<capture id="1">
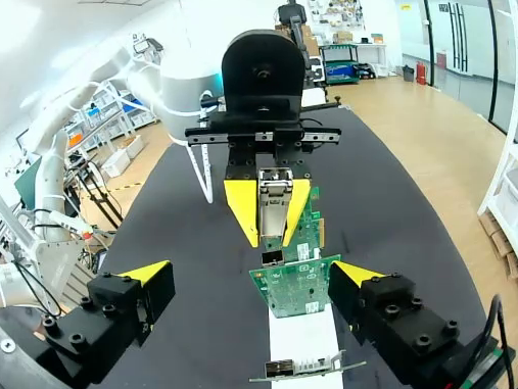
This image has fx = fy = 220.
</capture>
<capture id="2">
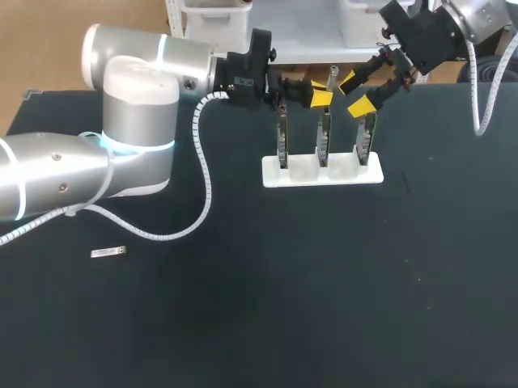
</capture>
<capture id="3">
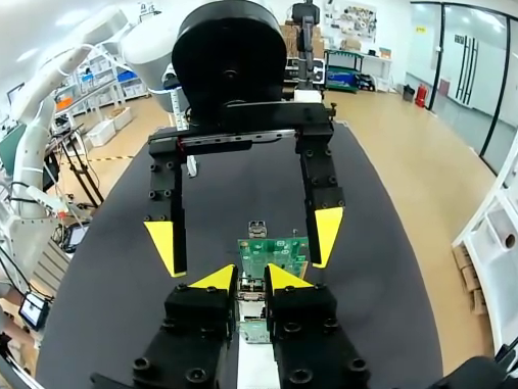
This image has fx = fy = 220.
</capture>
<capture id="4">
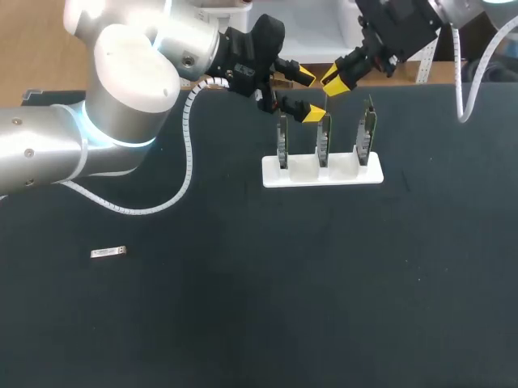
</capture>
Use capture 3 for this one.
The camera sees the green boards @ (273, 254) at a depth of 20.5 cm.
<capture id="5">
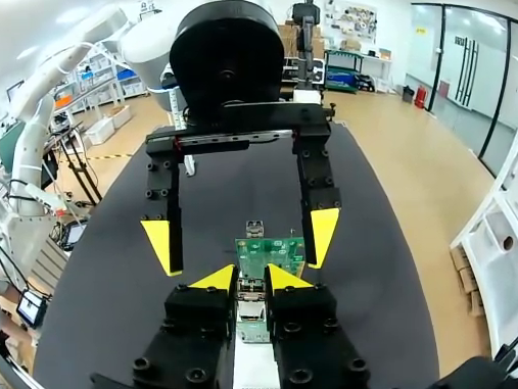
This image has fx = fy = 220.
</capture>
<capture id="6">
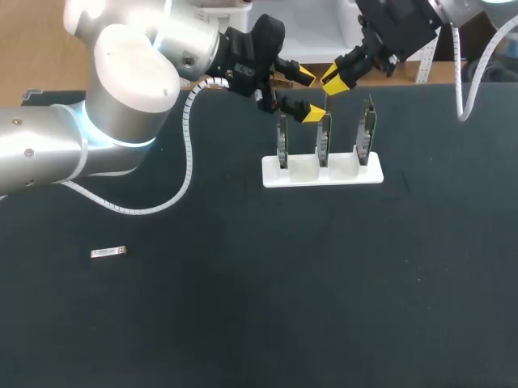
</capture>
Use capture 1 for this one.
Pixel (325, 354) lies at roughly 19.1 cm from the camera.
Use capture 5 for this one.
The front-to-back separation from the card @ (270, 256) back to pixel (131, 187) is 26.4 cm.
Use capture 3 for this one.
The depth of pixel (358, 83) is 313.7 cm.
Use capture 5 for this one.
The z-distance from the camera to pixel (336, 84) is 308.6 cm.
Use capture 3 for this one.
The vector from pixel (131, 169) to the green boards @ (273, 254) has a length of 51.5 cm.
